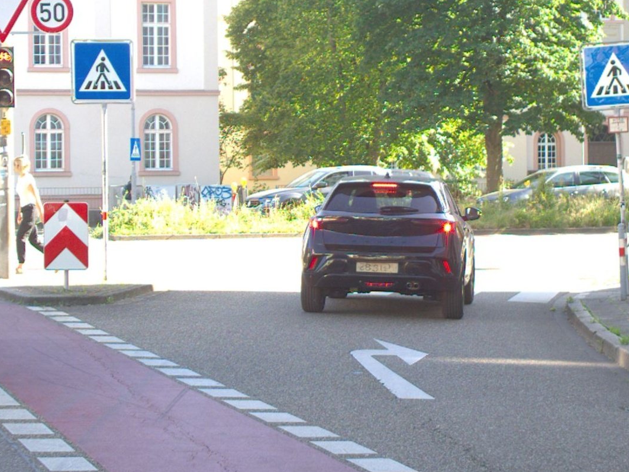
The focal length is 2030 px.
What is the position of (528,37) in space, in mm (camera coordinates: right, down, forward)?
(7058, -6502, 67023)

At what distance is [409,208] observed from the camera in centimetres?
2136

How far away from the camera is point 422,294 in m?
21.9

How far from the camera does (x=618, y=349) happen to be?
18800mm

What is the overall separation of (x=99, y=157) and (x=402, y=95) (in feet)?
39.9

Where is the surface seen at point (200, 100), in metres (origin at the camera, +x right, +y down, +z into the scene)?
(-4.22, -5.01, 75.36)

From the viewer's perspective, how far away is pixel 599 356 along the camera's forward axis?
1833 centimetres

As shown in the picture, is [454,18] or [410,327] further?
[454,18]

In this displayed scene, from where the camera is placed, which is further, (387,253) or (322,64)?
(322,64)

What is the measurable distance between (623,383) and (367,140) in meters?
59.4

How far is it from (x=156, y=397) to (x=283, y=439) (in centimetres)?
234

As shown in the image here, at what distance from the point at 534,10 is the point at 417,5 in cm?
422

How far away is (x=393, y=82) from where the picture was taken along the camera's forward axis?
77.7 metres

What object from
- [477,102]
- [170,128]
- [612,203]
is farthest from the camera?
[170,128]

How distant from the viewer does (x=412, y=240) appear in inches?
831

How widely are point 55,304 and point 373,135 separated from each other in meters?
53.6

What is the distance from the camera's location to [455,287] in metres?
21.2

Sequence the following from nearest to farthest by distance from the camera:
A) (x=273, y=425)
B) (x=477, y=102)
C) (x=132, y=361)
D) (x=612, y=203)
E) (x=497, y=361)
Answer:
(x=273, y=425) < (x=132, y=361) < (x=497, y=361) < (x=612, y=203) < (x=477, y=102)

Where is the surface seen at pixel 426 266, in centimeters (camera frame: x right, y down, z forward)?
(117, 32, 2125)

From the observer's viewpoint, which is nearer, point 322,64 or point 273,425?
point 273,425

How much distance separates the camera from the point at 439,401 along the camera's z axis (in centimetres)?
1420

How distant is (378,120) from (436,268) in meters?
55.0

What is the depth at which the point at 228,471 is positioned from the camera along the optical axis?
10.4 m
